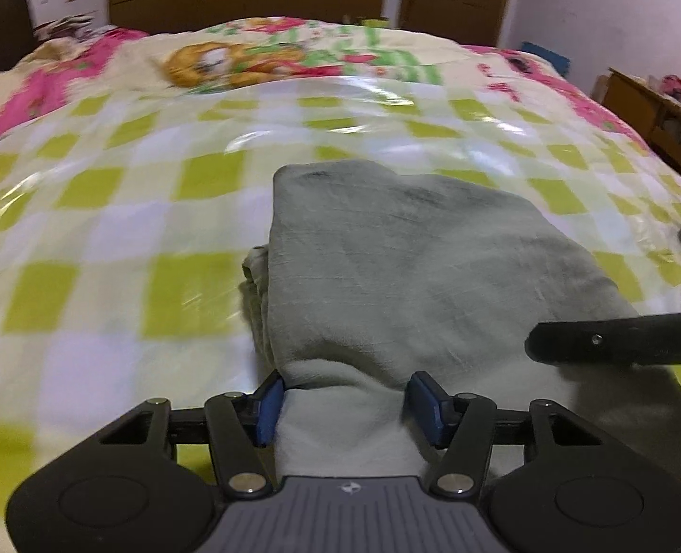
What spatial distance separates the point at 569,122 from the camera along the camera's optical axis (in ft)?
1.72

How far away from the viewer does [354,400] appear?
124mm

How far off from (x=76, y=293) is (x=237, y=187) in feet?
0.44

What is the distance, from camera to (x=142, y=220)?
21.8 centimetres

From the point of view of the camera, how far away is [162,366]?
0.15 m

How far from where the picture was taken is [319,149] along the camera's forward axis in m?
0.28

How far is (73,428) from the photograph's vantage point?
121mm

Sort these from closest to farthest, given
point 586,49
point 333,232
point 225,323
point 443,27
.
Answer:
1. point 333,232
2. point 225,323
3. point 586,49
4. point 443,27

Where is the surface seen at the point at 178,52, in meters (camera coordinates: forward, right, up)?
(0.536, -0.315, 0.437)

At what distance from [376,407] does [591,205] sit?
34.6cm

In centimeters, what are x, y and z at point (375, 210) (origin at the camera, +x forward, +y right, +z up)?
(16.2, 1.6, 3.1)

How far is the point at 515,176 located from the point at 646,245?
17.2cm

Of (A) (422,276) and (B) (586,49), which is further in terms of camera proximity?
(B) (586,49)

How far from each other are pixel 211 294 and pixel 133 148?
205 millimetres

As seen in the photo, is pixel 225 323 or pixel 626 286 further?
pixel 626 286

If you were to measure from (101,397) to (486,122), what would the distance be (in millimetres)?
511

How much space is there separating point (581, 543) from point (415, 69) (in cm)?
62.9

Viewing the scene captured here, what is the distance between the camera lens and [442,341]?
5.85 inches

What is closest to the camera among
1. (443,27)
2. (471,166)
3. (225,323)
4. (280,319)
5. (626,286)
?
(280,319)

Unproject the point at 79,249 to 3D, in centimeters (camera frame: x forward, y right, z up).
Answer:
(19.3, -17.8, 2.0)

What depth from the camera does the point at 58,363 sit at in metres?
0.14

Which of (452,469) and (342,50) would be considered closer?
(452,469)

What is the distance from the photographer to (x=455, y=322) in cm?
15.6
